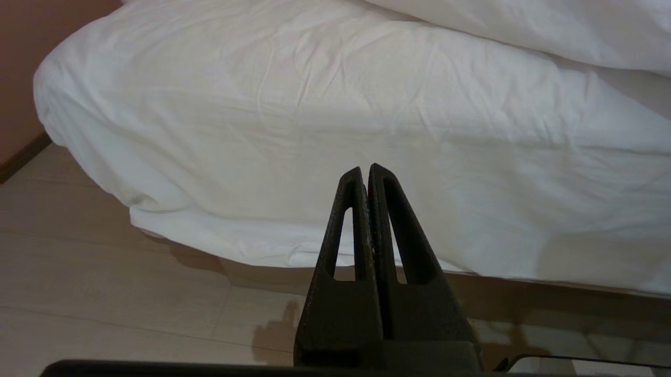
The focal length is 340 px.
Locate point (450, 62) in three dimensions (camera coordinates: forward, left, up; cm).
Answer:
(38.6, -12.9, 15.0)

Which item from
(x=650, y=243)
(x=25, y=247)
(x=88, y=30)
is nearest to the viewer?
(x=650, y=243)

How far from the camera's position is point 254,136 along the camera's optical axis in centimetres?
41.7

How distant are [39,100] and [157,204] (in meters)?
0.211

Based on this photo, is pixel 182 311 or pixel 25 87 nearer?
pixel 182 311

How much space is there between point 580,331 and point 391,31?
73.0 cm

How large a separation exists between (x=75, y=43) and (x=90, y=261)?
630mm

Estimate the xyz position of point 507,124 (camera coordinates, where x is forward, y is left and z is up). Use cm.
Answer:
(35.8, -18.0, 7.3)

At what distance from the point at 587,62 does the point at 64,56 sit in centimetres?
64.0

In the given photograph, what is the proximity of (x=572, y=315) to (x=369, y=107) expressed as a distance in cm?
69.8

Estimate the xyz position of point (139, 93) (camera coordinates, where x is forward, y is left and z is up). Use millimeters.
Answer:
(428, 247, 127)

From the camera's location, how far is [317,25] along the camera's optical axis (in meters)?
0.458

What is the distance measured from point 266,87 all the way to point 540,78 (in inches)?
11.97

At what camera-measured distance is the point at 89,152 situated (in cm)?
50.1

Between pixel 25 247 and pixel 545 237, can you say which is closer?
pixel 545 237

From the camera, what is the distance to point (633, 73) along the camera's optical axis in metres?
0.361

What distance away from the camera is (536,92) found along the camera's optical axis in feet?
1.187

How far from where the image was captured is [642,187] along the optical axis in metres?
0.368

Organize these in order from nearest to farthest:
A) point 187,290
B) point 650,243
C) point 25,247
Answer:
point 650,243
point 187,290
point 25,247

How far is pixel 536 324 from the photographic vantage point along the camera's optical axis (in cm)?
73.2

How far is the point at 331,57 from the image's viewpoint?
407 mm

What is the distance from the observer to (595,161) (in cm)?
36.1
